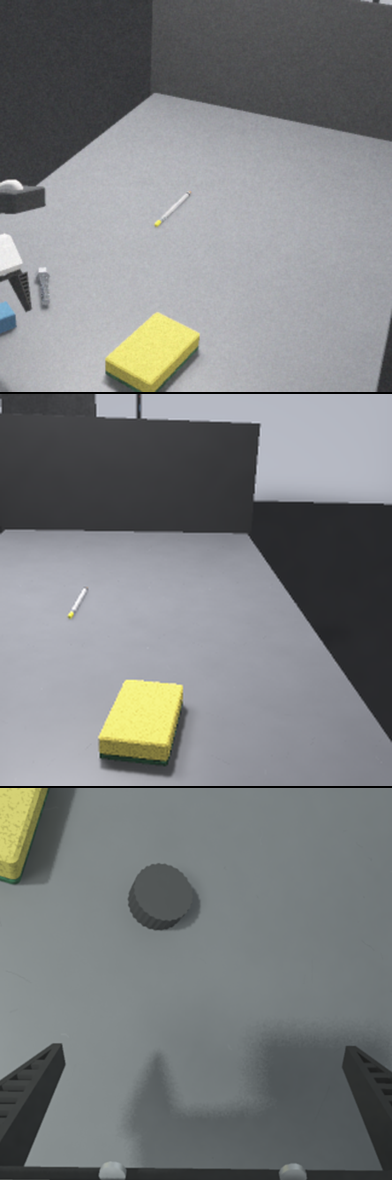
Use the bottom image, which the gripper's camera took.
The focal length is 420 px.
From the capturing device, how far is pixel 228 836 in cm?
27.3

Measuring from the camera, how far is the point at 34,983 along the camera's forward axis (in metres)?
0.214

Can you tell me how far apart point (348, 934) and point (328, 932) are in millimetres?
18

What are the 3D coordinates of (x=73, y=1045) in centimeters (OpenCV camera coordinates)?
(-6.3, 3.2, 21.5)

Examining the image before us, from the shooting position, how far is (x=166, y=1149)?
220 mm

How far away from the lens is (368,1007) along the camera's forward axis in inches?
11.22

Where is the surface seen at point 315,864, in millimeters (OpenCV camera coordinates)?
(85, -85, 294)

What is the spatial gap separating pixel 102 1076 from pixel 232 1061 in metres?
0.075

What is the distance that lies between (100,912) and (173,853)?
0.061 meters

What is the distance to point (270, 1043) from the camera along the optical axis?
0.254 meters

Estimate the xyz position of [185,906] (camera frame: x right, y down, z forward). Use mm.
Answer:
(-6, -43, 233)

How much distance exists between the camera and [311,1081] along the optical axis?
0.848 ft

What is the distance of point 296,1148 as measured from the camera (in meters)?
0.246

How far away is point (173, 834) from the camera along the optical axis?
259 mm

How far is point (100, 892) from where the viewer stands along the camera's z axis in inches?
9.28

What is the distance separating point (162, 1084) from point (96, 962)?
75mm

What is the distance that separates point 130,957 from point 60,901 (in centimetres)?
4.8
